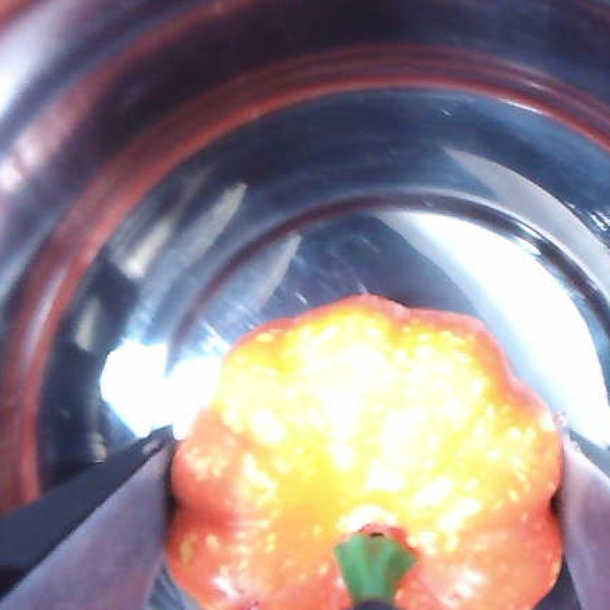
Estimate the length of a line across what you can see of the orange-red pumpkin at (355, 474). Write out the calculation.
Actual size ≈ 6.7 cm
Edge pixels: (173, 474), (560, 474)
Size in the image = 560 − 173 = 387 px
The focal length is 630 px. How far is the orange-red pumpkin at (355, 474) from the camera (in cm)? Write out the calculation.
Distance = focal length × actual size / size in the image = 630 × 6.7 / 387 = 10.9 cm
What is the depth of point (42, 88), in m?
0.12
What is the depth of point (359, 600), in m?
0.09
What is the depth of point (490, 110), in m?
0.16
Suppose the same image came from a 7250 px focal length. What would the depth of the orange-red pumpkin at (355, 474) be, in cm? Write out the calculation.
Distance = focal length × actual size / size in the image = 7250 × 6.7 / 387 = 125.5 cm
